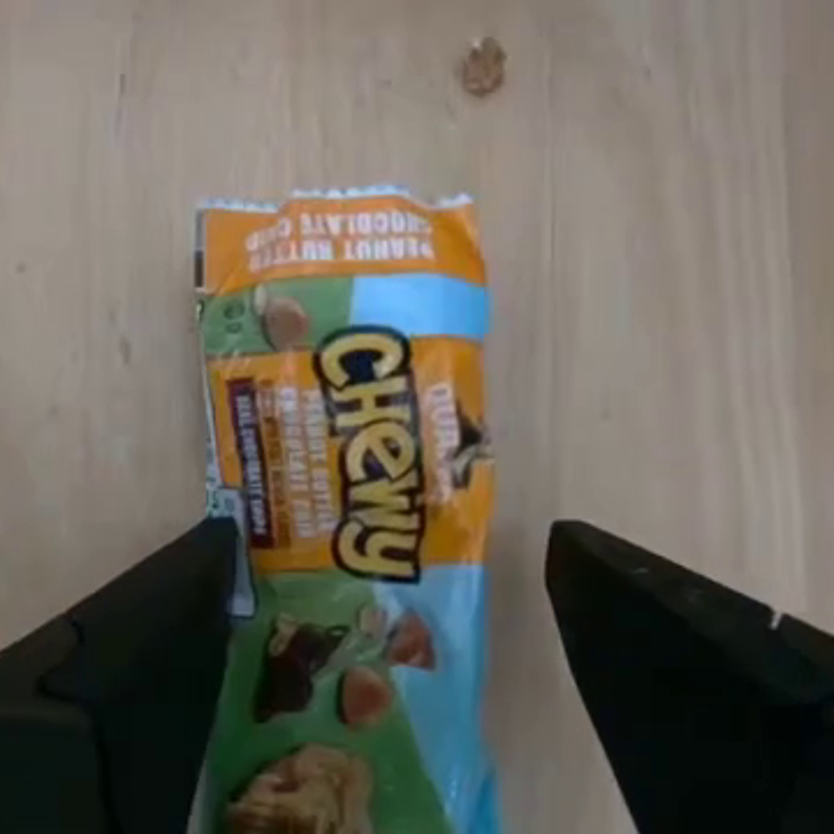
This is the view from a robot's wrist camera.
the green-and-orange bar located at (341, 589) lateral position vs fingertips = left by 0.8 centimeters
